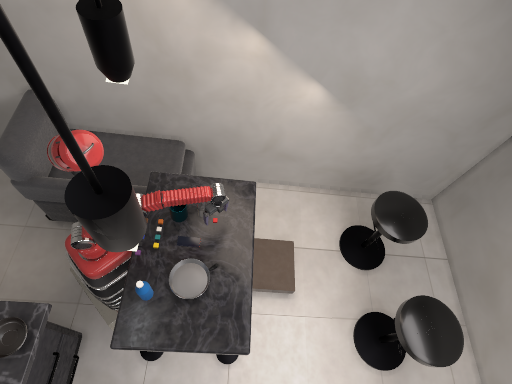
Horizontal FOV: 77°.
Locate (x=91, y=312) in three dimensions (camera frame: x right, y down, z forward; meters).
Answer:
(-1.263, 0.925, 2.470)

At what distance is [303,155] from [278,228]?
2.373 feet

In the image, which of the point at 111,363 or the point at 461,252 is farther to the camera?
the point at 461,252

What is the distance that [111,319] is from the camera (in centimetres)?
232.6

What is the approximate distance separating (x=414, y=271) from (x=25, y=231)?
345.2 centimetres

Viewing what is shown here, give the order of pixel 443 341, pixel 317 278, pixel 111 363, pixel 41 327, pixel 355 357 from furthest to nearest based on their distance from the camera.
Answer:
pixel 317 278, pixel 355 357, pixel 111 363, pixel 443 341, pixel 41 327

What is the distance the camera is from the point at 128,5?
1.73 m

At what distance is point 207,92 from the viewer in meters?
2.24

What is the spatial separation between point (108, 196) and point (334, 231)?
2714 millimetres

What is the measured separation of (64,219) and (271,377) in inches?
82.65

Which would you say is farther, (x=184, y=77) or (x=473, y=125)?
(x=473, y=125)

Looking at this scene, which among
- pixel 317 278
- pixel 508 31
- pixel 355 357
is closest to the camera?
pixel 508 31

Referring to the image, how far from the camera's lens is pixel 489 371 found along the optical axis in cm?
253.1

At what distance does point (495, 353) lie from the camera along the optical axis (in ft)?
8.18

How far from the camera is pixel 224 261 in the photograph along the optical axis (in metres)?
1.87

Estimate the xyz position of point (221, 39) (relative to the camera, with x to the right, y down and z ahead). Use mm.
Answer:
(-202, -894, 1885)

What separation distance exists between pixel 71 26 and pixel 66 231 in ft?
5.48

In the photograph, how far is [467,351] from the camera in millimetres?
2702

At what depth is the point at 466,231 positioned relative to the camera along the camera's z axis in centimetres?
290.3

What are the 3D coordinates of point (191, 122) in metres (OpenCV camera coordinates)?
(-0.504, -0.543, 2.512)

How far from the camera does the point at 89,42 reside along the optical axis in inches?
36.59

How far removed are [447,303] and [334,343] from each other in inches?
45.13

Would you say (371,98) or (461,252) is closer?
(371,98)
